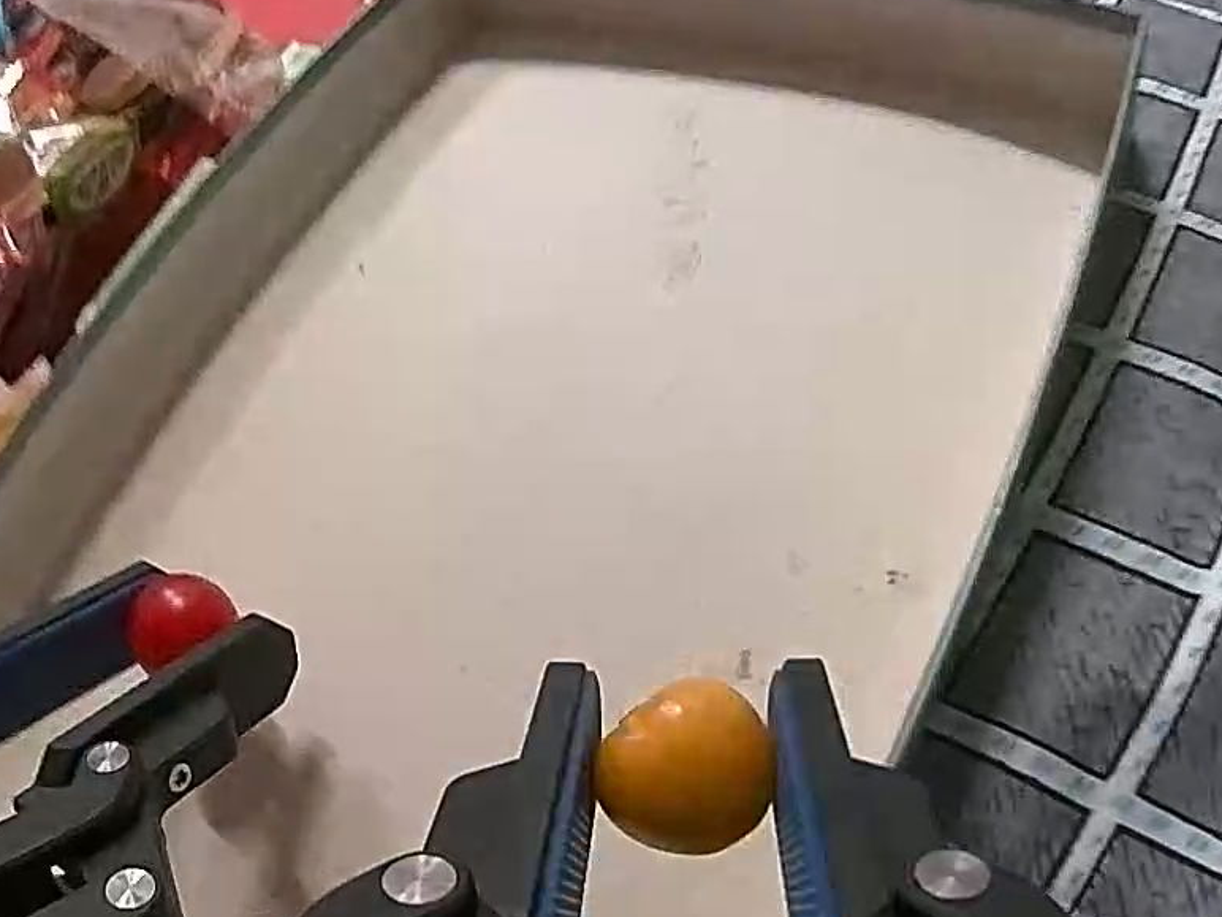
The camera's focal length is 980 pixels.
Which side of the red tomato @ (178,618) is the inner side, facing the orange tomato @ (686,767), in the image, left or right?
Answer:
right
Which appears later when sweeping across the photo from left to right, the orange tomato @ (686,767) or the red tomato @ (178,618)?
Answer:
the orange tomato
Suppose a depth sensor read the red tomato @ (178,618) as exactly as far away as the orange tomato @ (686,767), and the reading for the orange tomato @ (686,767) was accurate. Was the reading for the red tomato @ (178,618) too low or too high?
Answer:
too low
